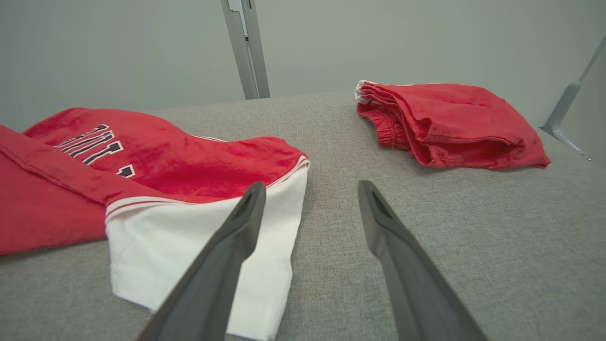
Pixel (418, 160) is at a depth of 21.1 cm.
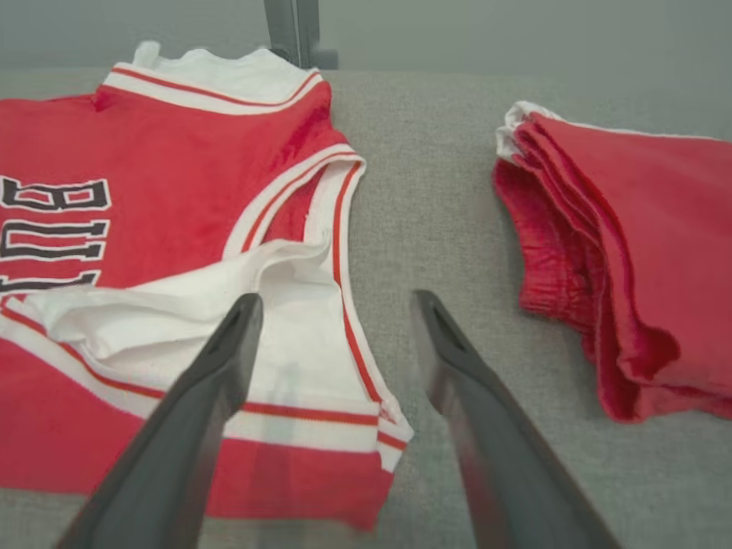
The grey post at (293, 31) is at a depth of 53.0 cm.
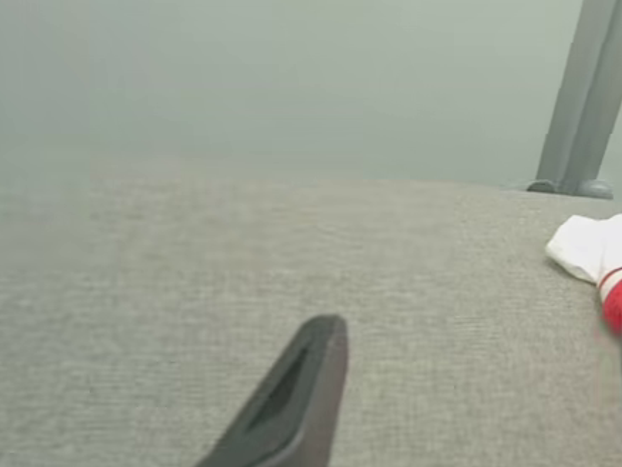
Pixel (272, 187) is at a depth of 39.0 cm.
